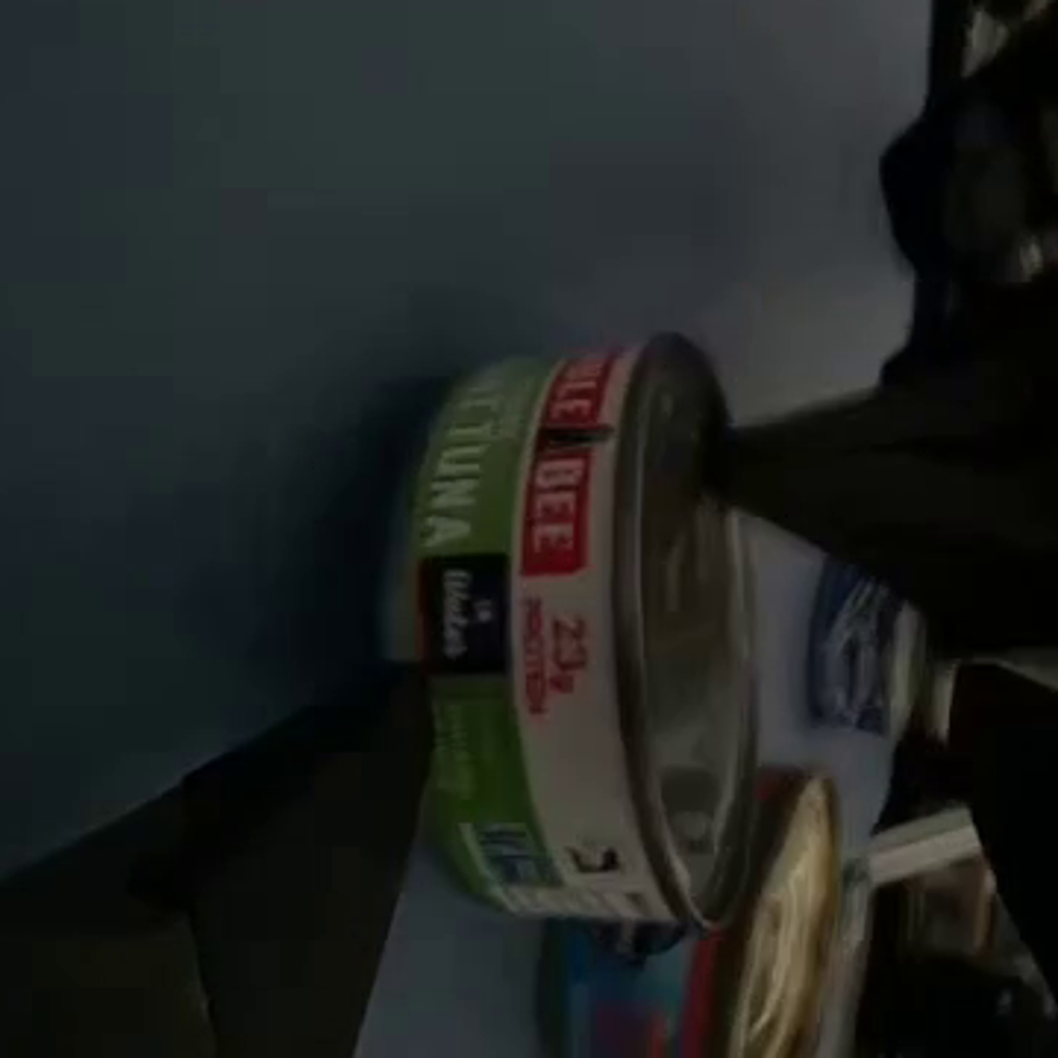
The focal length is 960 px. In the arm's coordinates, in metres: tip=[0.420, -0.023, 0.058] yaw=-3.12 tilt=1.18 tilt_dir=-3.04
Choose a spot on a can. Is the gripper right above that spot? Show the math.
Can: at (574, 542)
Going straight down, the gripper lands at: (522, 674)
Error right in the picture ≈ 0.008 m
Error up in the picture ≈ 0.015 m
Picture right, in the arm's axes = (cos(yaw), sin(yaw)) = (cos(-3.12), sin(-3.12)) = (-1.000, -0.022)
Picture up, in the arm's axes = (-sin(yaw), cos(yaw)) = (0.022, -1.000)
Move = error right * picture right + error up * picture up = 0.008 * (-1.000, -0.022) + 0.015 * (0.022, -1.000) = (-0.008, -0.015) m
Target = tip + move = (0.420, -0.023) + (-0.008, -0.015) = (0.412, -0.038) m
Distance to move = sqrt((-0.008)^2 + (-0.015)^2) = 0.017 m
Lined up (within 0.02 m)? 0.017 < 0.02, so yes
